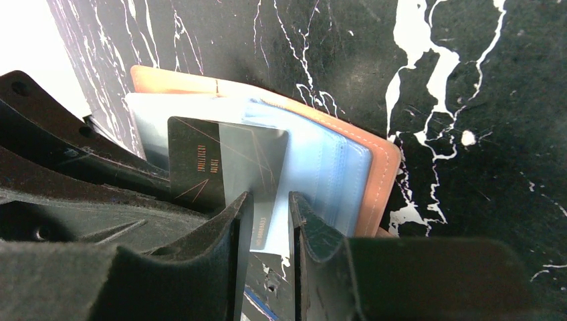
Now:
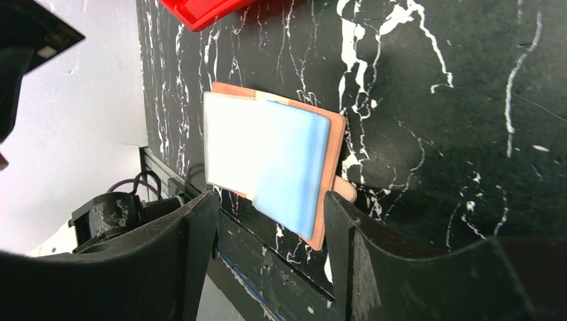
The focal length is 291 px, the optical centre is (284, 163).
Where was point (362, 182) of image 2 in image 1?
hidden
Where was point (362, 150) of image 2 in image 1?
[433, 206]
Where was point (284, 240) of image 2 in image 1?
[294, 271]
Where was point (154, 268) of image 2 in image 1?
on the gripper
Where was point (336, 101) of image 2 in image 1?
[380, 116]
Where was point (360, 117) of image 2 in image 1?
[434, 155]
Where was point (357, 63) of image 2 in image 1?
[433, 53]
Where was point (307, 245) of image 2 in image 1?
hidden
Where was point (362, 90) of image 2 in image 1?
[441, 108]
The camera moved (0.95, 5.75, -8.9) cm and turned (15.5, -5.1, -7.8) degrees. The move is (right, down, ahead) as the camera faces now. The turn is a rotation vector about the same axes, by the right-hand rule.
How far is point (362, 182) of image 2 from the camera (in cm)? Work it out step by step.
In image 1: hidden, so can't triangulate
Depth by eye ≈ 18.2 cm
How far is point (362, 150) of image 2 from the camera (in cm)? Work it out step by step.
In image 1: (433, 206)
Lens distortion: small
With the camera's turn undone = (433, 206) rotated by (-15.5, 5.1, 7.8) degrees = (470, 323)
Parallax in y = 323 - 150 = 173 px
Pixels from centre = 323 - 163 = 160 px
Depth = (focal length × move down - pixels from centre × move ahead) / parallax = (291 × 5.75 - 160 × (-8.9)) / 173 = (1673.25 - (-1424)) / 173 = 3097.25 / 173 = 17.9 cm
